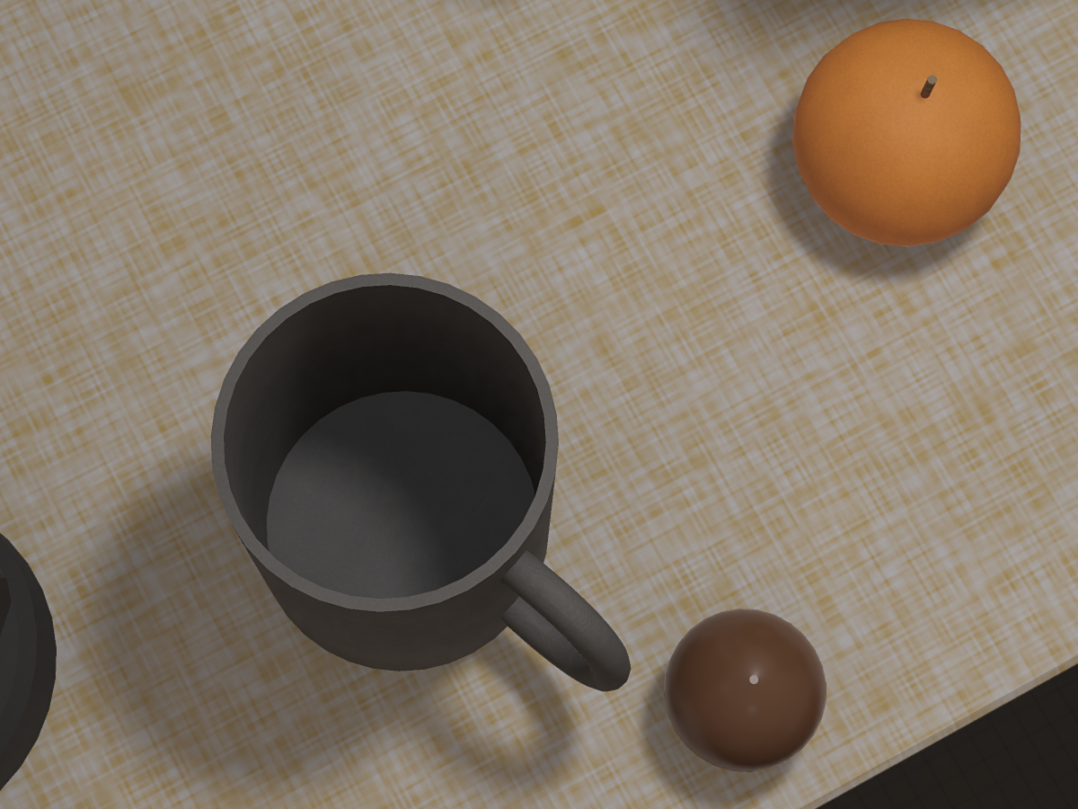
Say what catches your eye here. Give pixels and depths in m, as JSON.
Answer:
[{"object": "ball", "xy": [745, 689], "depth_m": 0.577}]

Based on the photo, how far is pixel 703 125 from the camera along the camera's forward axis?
659 mm

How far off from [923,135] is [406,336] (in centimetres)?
14.8

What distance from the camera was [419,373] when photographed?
0.614 meters

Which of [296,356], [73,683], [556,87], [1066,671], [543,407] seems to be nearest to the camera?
[543,407]

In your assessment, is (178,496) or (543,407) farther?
(178,496)

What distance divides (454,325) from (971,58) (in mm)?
164

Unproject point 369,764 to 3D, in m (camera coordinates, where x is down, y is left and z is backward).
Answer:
(0.098, 0.046, -0.612)

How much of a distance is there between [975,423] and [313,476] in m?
0.187

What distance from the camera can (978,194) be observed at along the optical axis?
0.611m

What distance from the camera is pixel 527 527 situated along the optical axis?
0.523 metres

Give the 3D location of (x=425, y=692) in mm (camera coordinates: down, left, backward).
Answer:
(79, 31, -618)

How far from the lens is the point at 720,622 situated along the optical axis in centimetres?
59.0

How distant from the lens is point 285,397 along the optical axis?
1.922ft

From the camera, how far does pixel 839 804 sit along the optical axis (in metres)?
1.323

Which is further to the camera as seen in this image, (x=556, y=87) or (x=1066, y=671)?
(x=1066, y=671)

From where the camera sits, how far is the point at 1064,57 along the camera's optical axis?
666 millimetres

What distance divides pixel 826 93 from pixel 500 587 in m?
0.168
